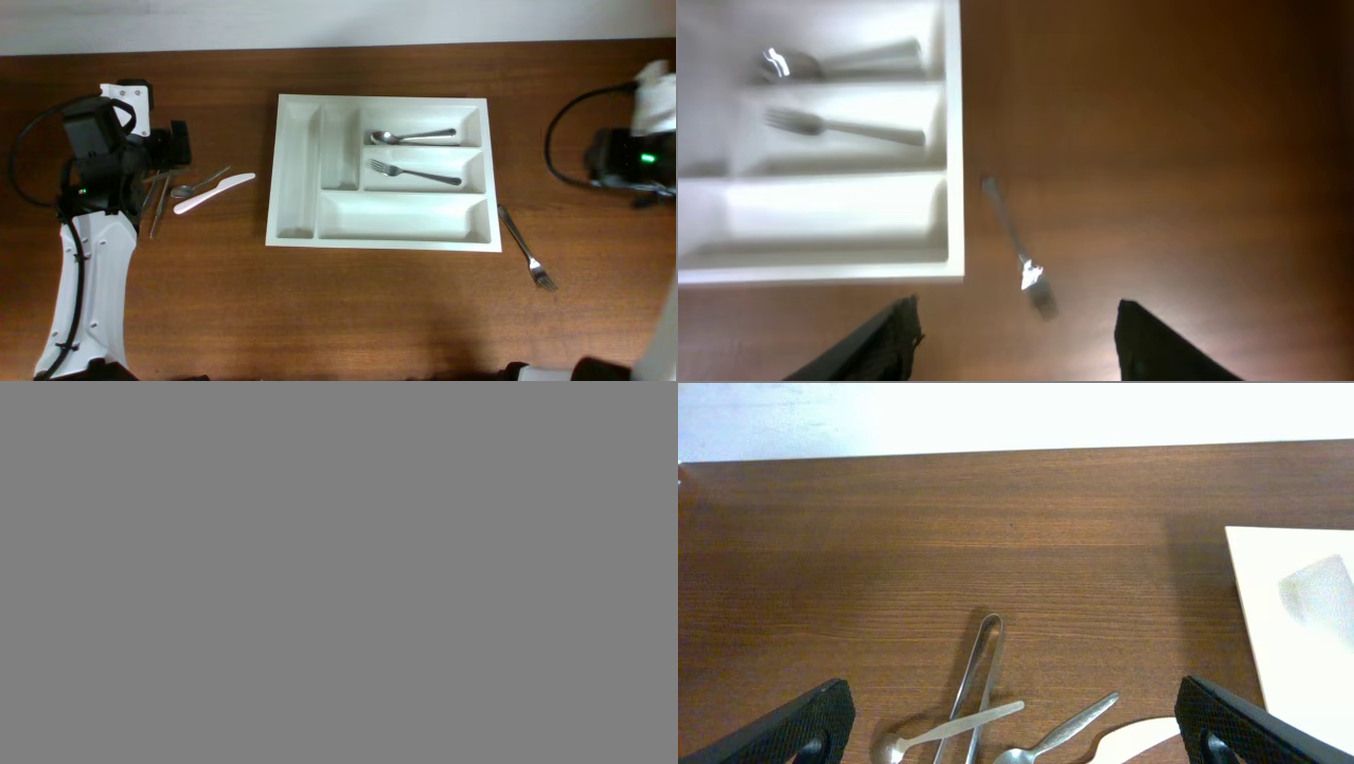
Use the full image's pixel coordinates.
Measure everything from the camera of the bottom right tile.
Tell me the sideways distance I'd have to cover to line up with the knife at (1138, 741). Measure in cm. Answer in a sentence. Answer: The sideways correction needed to align the end effector with the knife at (1138, 741) is 10.0cm to the right.
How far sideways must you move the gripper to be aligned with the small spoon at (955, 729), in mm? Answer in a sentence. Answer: The arm's lateral step to align the jaws with the small spoon at (955, 729) is 50mm to the left.
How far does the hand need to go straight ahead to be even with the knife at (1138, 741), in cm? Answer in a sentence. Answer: The remaining forward travel before the fingers are even with the knife at (1138, 741) is 12.2cm.
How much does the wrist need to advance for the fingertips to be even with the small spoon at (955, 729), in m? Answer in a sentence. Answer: The remaining forward travel before the fingers are even with the small spoon at (955, 729) is 0.125m.
